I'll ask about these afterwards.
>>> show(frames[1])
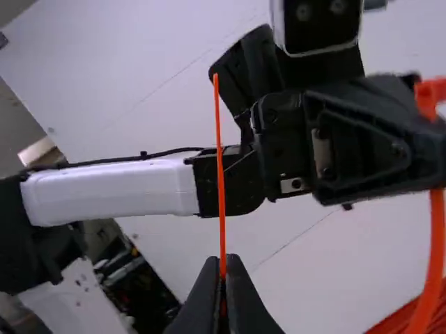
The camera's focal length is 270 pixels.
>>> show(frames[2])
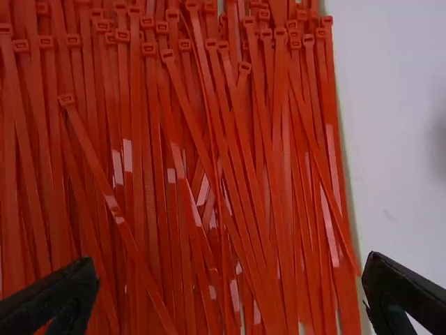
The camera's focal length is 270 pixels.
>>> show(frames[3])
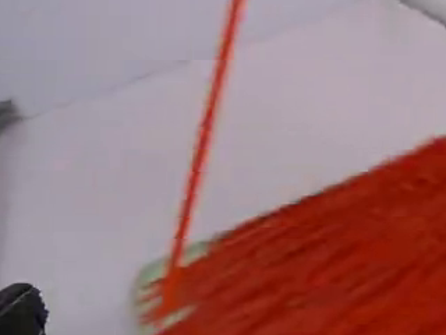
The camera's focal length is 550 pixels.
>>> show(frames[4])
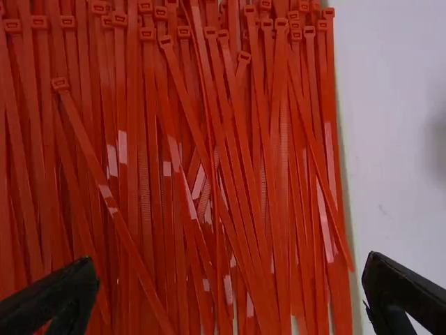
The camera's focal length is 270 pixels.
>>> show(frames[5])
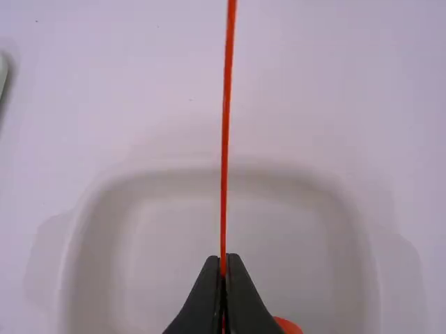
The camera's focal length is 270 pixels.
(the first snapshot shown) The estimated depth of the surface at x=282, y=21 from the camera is fourteen centimetres.
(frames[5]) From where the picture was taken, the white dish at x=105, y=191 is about nineteen centimetres away.
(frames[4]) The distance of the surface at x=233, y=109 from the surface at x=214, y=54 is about four centimetres.
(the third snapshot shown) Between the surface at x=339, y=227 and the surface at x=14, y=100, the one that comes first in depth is the surface at x=339, y=227.
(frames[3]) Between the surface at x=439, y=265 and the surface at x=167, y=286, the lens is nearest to the surface at x=439, y=265.
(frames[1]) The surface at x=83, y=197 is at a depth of twenty-seven centimetres.
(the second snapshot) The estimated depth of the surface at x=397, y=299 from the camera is eight centimetres.
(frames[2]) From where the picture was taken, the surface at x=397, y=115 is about twenty-five centimetres away.
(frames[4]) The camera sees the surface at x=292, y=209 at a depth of twenty-one centimetres.
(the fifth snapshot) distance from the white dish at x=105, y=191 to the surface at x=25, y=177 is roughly ten centimetres
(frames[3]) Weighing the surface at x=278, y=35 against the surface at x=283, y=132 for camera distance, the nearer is the surface at x=283, y=132.
